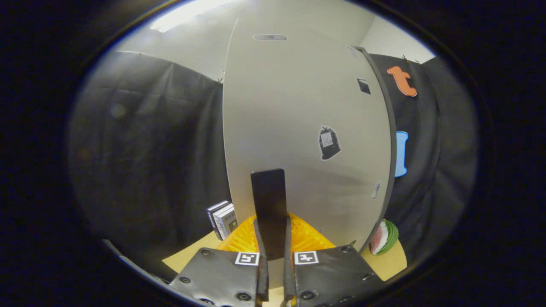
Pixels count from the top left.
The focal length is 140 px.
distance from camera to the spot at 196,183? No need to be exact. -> 80 cm.
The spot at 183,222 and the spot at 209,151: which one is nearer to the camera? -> The spot at 183,222.
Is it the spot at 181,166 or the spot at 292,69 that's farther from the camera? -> The spot at 181,166.
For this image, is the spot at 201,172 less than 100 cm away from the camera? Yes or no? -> Yes.
